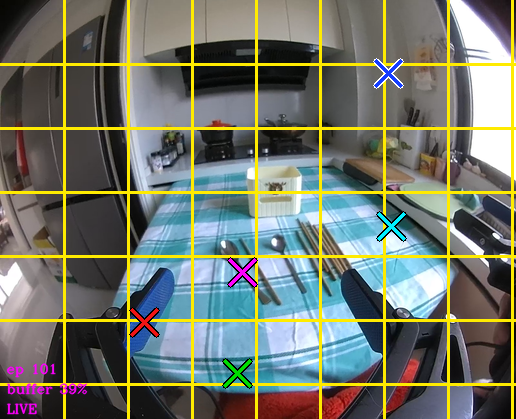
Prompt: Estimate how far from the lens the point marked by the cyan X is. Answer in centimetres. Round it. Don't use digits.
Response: Fifty-two centimetres

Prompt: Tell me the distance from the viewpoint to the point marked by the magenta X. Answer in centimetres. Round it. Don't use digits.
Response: Forty-two centimetres

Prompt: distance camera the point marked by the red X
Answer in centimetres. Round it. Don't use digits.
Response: Seven centimetres

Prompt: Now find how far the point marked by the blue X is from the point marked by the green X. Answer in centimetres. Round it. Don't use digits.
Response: One hundred forty-nine centimetres

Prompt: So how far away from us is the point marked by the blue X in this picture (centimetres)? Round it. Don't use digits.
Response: Seventy-nine centimetres

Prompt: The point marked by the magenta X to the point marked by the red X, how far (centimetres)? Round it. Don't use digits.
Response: Thirty-five centimetres

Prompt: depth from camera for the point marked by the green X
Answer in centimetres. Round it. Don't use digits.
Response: Twenty-two centimetres

